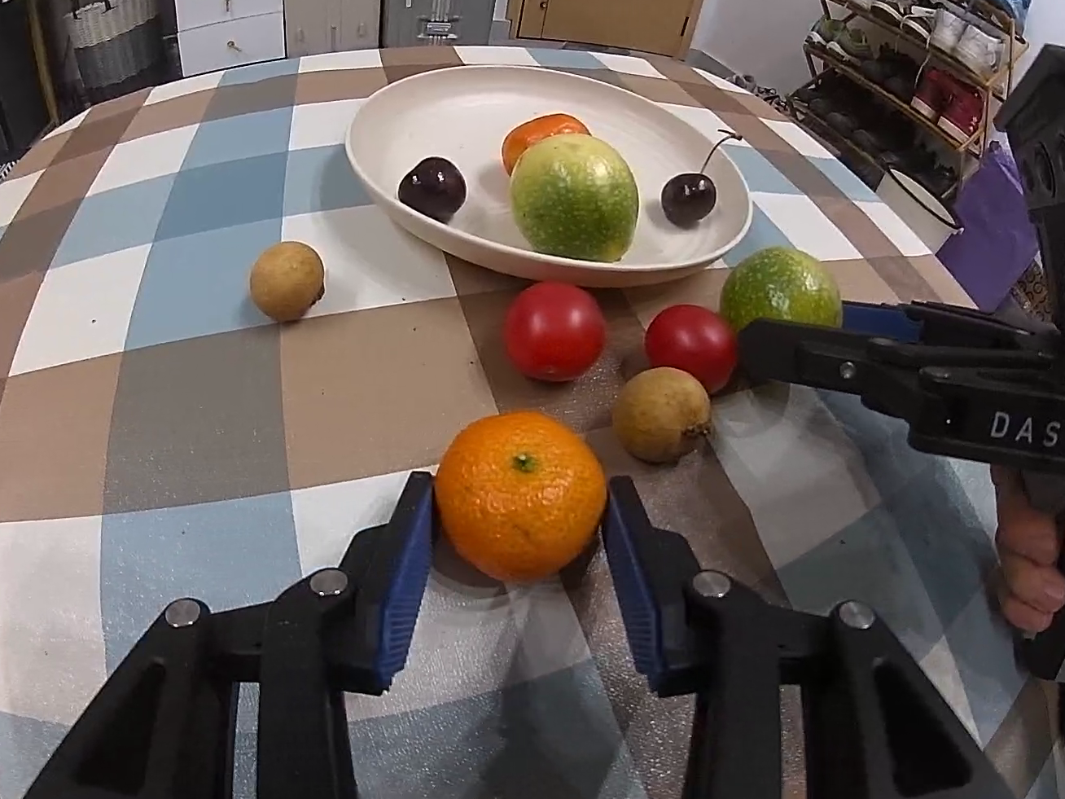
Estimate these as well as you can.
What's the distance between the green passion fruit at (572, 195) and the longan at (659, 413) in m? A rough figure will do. 0.09 metres
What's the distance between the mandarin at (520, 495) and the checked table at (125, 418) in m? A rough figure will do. 0.15 metres
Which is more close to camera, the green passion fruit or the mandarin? The mandarin
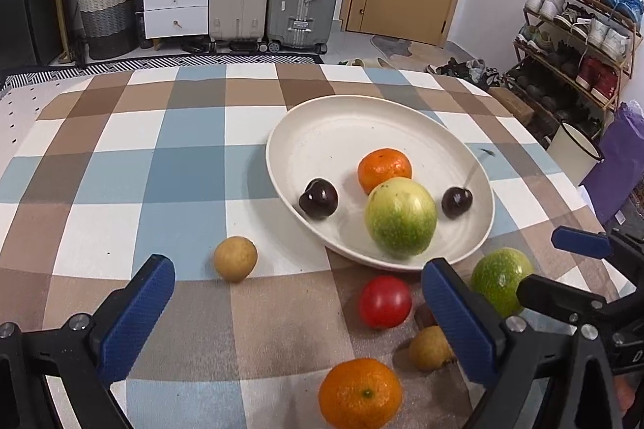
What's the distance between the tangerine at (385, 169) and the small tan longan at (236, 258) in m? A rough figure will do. 0.14 metres
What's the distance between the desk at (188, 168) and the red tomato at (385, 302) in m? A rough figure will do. 0.21 metres
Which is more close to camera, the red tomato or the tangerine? The red tomato
